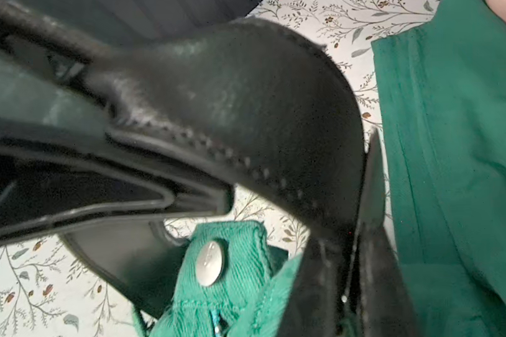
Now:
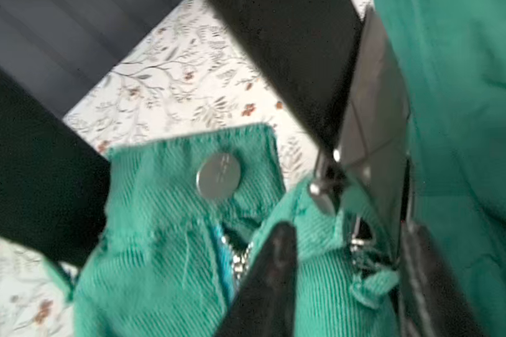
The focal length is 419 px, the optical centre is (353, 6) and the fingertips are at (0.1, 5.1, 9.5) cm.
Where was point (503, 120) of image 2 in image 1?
[488, 194]
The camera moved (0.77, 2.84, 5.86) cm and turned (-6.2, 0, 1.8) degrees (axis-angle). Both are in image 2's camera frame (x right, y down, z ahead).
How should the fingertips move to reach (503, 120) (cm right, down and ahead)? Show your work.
Match in image 1: (488, 194)
Lens distortion: small, but non-square pixels can throw off triangulation
Depth: about 31.8 cm
Right of the camera: about 11.4 cm
Down from the camera: about 8.1 cm
From the fingertips = (right, down, depth) - fingertips = (11.4, 8.1, 31.8) - (0.1, 5.1, 9.5) = (11.3, 3.0, 22.3) cm
Would the fingertips close on that exact spot? no
